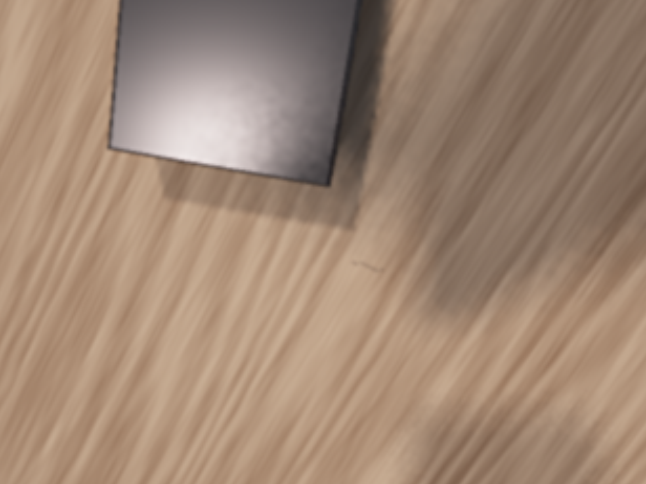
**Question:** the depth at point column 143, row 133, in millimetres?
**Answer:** 161 millimetres.

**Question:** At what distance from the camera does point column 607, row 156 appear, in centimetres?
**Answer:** 18.3 centimetres.

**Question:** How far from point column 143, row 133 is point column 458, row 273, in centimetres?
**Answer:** 7.2 centimetres.

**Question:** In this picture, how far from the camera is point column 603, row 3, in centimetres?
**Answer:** 17.3 centimetres.

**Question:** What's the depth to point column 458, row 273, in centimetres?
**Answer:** 19.5 centimetres.

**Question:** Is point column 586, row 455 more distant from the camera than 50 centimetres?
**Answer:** No.

